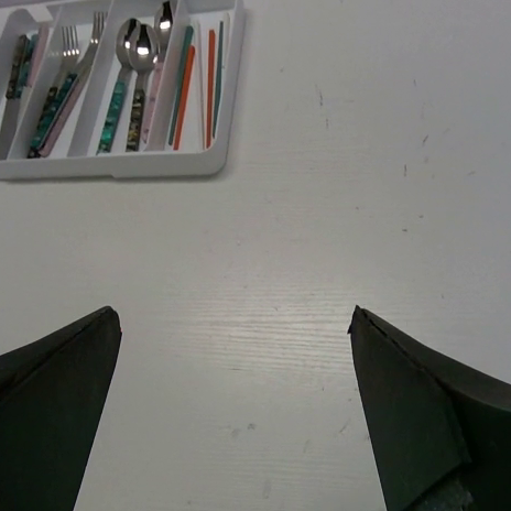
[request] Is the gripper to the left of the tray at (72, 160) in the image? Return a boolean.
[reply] false
